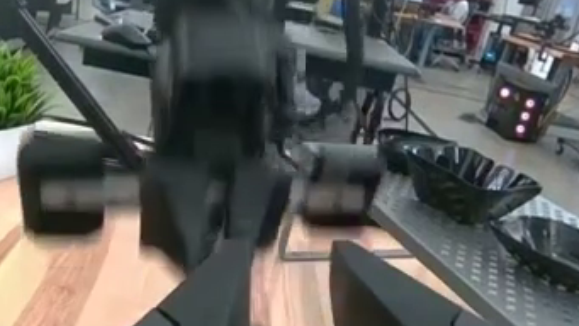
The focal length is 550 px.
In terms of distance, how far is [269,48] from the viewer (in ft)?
0.89

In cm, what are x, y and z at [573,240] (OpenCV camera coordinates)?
(20.9, 5.7, 42.4)

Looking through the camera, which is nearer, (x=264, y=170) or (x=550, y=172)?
(x=264, y=170)

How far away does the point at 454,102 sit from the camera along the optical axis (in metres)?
4.86

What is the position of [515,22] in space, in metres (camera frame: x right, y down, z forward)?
(1.897, -1.189, 4.812)

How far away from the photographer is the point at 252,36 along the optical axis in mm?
266

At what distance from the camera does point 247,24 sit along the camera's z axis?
26.9cm

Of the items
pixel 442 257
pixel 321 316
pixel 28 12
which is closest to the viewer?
pixel 442 257

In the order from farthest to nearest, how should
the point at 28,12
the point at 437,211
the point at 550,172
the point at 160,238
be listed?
1. the point at 550,172
2. the point at 28,12
3. the point at 437,211
4. the point at 160,238

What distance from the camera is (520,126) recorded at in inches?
188.43

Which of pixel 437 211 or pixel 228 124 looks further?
pixel 437 211

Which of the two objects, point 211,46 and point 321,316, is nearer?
point 211,46

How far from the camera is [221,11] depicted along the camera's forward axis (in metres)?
0.27

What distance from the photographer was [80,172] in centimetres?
26.7

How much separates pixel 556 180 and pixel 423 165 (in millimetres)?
3960

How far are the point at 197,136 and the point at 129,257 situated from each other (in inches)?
12.61

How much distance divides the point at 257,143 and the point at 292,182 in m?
0.04

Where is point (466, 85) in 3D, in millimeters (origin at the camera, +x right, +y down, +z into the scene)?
(1560, -692, 5046)

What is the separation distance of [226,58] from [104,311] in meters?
0.30

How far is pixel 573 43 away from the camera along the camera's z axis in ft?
15.43

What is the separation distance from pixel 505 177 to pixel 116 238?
1.267 ft

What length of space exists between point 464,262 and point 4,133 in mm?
504

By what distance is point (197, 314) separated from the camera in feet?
0.23
